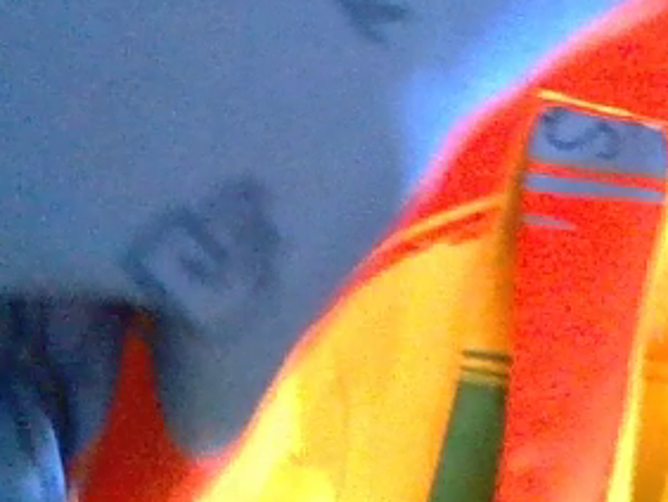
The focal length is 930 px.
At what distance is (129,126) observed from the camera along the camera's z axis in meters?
0.088

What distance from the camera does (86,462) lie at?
0.305 ft

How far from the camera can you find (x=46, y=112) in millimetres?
86

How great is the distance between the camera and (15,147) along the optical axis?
8.4 cm

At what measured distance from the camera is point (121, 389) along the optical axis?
0.094 meters

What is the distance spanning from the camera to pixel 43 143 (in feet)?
0.279

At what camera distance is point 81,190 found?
0.279 feet

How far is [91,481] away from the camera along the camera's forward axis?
0.306 ft
